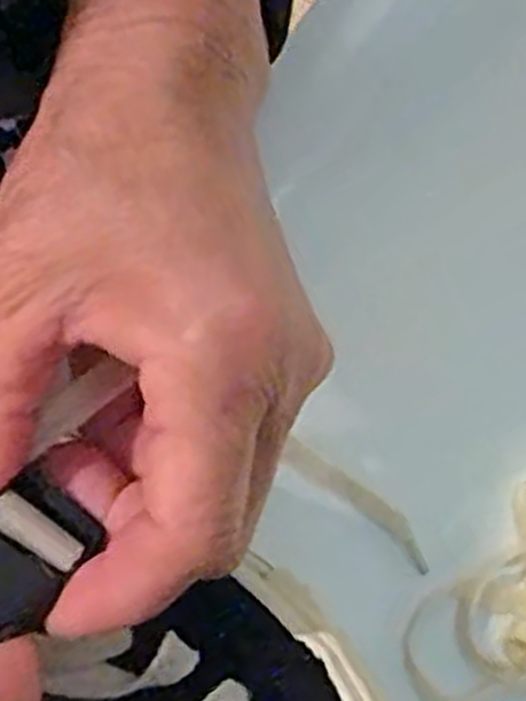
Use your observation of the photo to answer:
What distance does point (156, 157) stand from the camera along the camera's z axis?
0.181 m

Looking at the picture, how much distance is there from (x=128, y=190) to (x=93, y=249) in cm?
1.3

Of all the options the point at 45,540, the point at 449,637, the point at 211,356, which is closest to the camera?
the point at 211,356

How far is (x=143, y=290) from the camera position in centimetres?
17.0

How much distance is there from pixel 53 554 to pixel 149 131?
0.283ft

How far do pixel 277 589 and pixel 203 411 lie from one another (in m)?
0.083

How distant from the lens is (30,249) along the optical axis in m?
0.181

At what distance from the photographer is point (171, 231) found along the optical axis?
17.3cm

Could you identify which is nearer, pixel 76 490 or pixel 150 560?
pixel 150 560

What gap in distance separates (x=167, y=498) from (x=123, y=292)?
3.9 centimetres

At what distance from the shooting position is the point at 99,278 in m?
0.176

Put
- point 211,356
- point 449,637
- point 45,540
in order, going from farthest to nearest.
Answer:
point 449,637
point 45,540
point 211,356

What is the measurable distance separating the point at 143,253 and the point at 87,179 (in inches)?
0.79

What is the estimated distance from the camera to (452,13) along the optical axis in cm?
36.1

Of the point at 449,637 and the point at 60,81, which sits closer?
the point at 60,81

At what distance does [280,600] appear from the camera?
228 mm

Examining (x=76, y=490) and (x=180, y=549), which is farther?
(x=76, y=490)

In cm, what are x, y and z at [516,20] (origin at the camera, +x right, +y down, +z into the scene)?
(9.5, -12.4, 34.6)

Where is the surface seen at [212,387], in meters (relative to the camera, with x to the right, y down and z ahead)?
(-0.009, 0.007, 0.166)

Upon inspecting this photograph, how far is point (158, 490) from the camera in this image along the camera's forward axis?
169mm

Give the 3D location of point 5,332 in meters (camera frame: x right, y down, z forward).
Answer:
(-0.049, -0.003, 0.180)

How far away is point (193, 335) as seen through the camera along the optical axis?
166 mm
